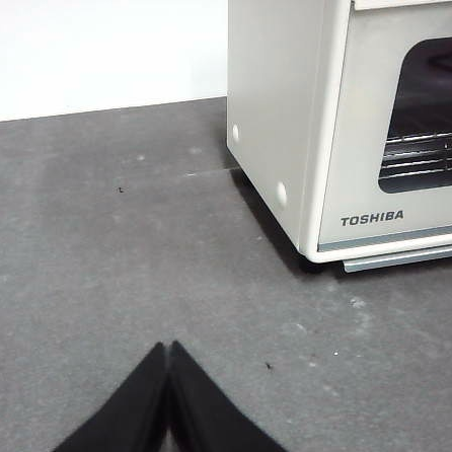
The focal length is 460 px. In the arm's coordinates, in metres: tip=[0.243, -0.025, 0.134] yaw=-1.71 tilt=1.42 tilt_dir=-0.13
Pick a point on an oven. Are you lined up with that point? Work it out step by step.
Oven: pixel (364, 133)
Spot straight below the gripper: below the picture
Offset right in the picture ≈ 0.108 m
Offset up in the picture ≈ 0.159 m
Picture right, in the arm's axes = (cos(yaw), sin(yaw)) = (cos(-1.71), sin(-1.71)) = (-0.139, -0.990)
Picture up, in the arm's axes = (-sin(yaw), cos(yaw)) = (0.990, -0.139)
Move = offset right * picture right + offset up * picture up = 0.108 * (-0.139, -0.990) + 0.159 * (0.990, -0.139) = (0.142, -0.129) m
New position = tip + move = (0.243, -0.025) + (0.142, -0.129) = (0.385, -0.154) m
Distance to move = sqrt(0.142^2 + (-0.129)^2) = 0.192 m
Lined up (within 0.02 m)? 0.192 >= 0.02, so no
